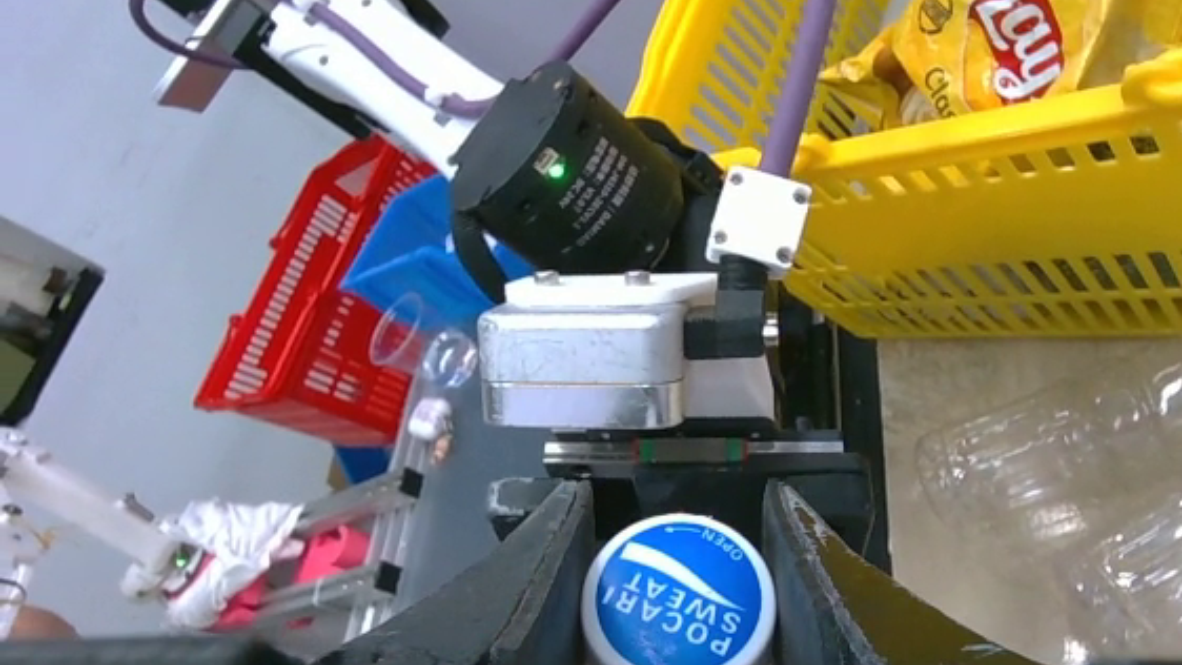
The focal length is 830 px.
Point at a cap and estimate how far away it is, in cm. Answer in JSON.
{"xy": [680, 596], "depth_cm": 11.3}
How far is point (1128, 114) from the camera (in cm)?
27.7
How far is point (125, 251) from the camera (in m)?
2.106
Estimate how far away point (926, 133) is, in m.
0.331
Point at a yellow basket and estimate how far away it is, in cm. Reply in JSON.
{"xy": [1143, 207], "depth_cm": 34.7}
